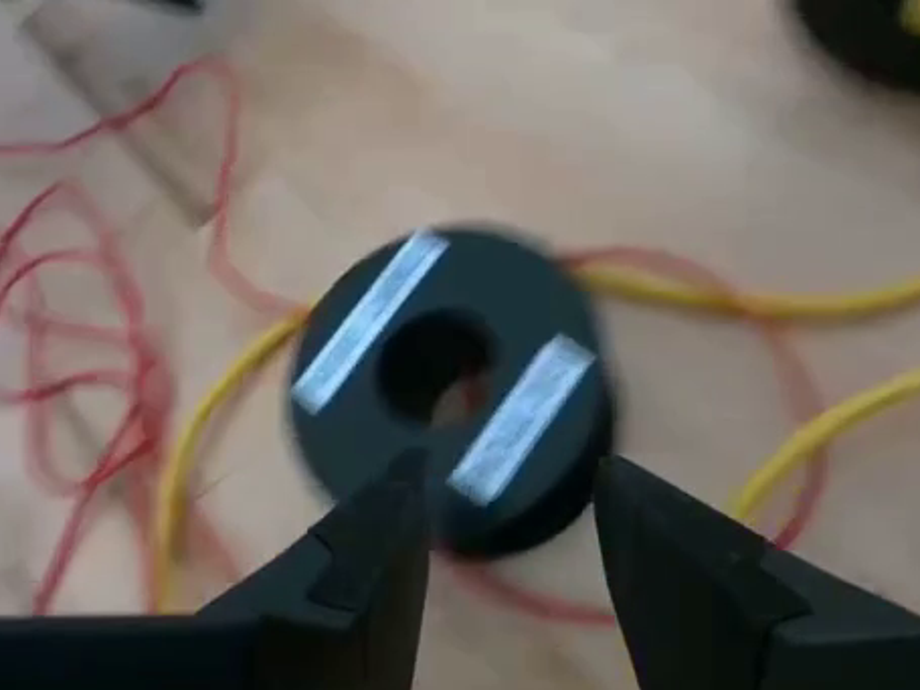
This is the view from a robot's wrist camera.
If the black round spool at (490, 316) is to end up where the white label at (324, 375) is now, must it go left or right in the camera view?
left

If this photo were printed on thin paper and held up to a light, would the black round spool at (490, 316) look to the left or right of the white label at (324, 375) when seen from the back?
left

